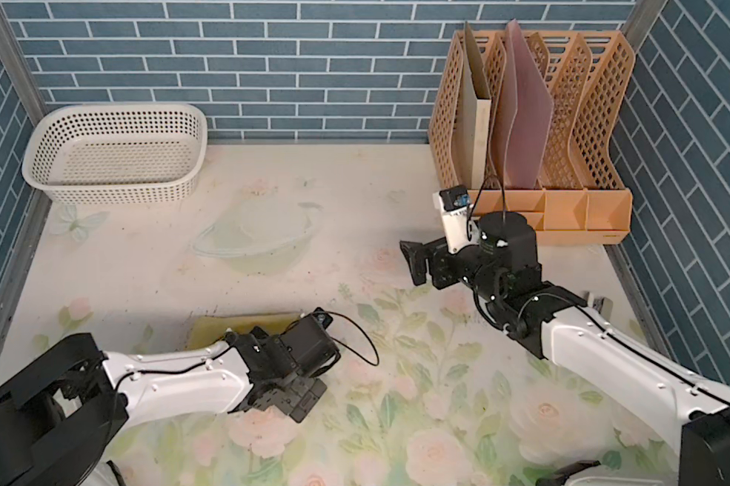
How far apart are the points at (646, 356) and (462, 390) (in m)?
0.399
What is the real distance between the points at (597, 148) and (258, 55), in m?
0.725
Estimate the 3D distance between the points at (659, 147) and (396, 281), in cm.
53.5
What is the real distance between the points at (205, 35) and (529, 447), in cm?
90.2
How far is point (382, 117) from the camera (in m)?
1.226
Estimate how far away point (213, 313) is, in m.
0.970
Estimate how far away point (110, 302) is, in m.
0.974
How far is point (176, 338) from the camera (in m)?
0.942
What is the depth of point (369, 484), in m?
0.794
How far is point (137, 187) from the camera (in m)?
1.049
